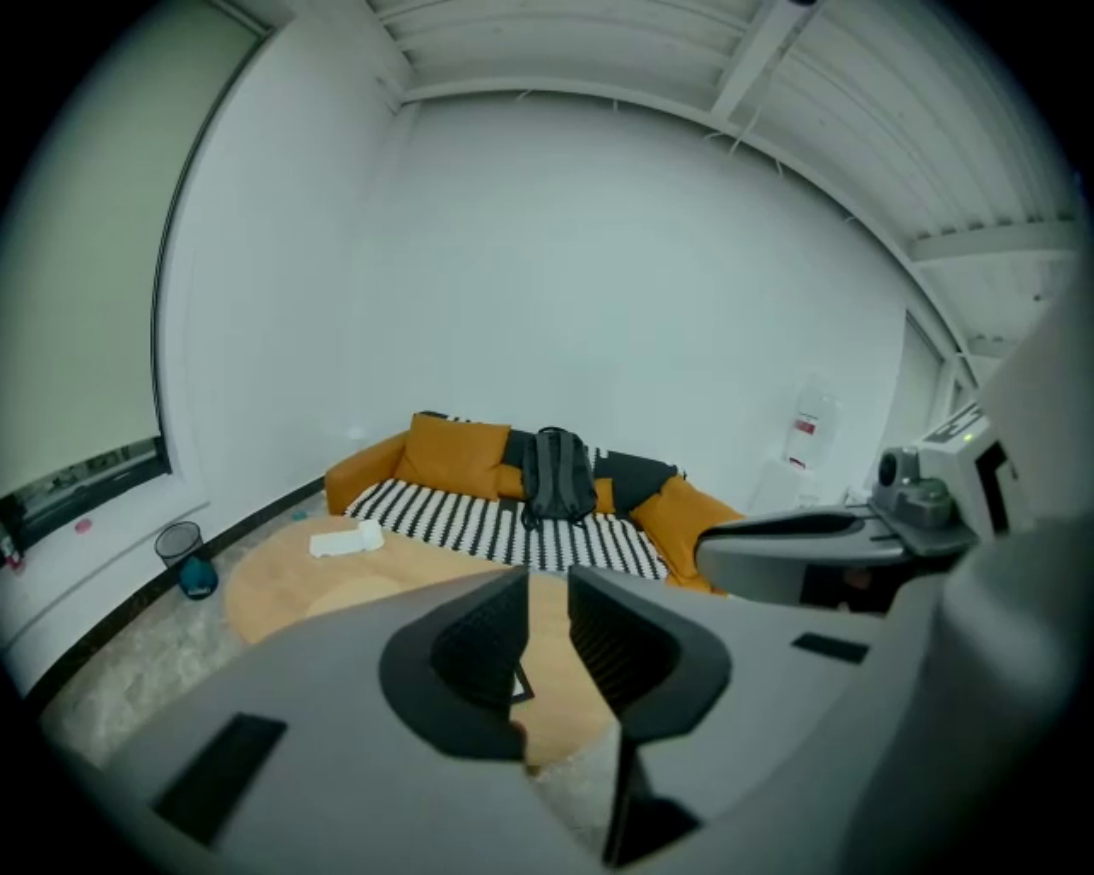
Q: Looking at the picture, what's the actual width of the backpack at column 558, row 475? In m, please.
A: 0.322 m
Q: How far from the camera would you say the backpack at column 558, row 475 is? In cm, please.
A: 119.8 cm
